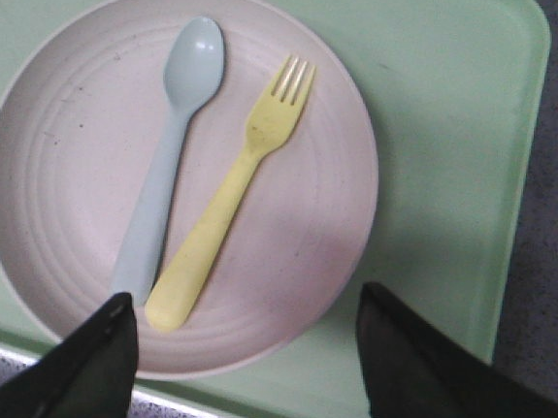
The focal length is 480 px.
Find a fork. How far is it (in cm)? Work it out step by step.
Pixel: (277, 112)
Edges: (156, 329), (304, 61)
Span in pixels = √((304 - 156)² + (329 - 61)²) = 306 px
Physical span ≈ 16.2 cm
Depth = focal length × physical span / span in pixels = 480 × 16.2 / 306 = 25.4 cm
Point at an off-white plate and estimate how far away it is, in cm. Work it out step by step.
Pixel: (76, 132)
Edges: (5, 97), (357, 261)
Span in pixels = √((357 - 5)² + (261 - 97)²) = 388 px
Physical span ≈ 19.6 cm
Depth = focal length × physical span / span in pixels = 480 × 19.6 / 388 = 24.2 cm
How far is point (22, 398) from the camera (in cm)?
7.1
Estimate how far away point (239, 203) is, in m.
0.259
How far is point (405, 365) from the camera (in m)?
0.087
